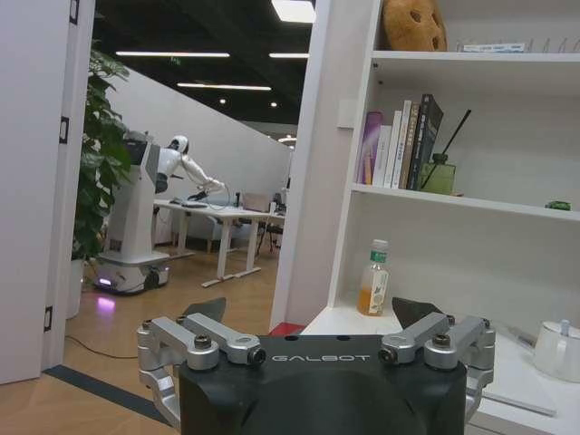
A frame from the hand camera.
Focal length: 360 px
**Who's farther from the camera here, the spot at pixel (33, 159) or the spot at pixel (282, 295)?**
the spot at pixel (33, 159)

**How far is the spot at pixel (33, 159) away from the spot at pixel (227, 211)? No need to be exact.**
roughly 2.1 metres

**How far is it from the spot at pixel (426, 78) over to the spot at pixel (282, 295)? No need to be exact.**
roughly 0.8 metres

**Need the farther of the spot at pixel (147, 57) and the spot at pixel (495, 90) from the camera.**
the spot at pixel (147, 57)

